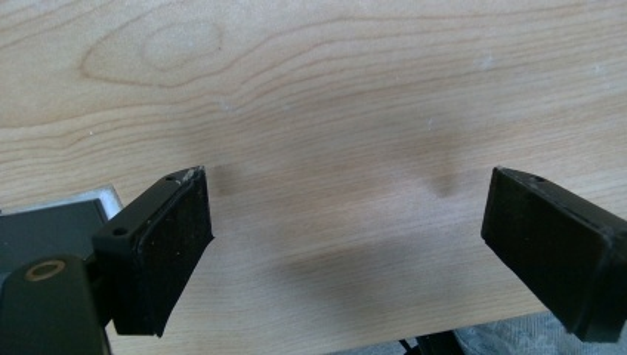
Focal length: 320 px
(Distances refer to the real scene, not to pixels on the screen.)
Input: How far is the spot at pixel (116, 340) located from the spot at pixel (311, 156)?
Output: About 11.8 cm.
Input: Distance of the spot at pixel (311, 156) from camera < 20 cm?
Output: Yep.
Input: How far off is the spot at pixel (493, 278) from whoever took this picture?
Output: About 12.6 cm.
Input: Which sits closer to the camera, the spot at pixel (271, 336) or the spot at pixel (107, 218), in this frame?
Output: The spot at pixel (107, 218).
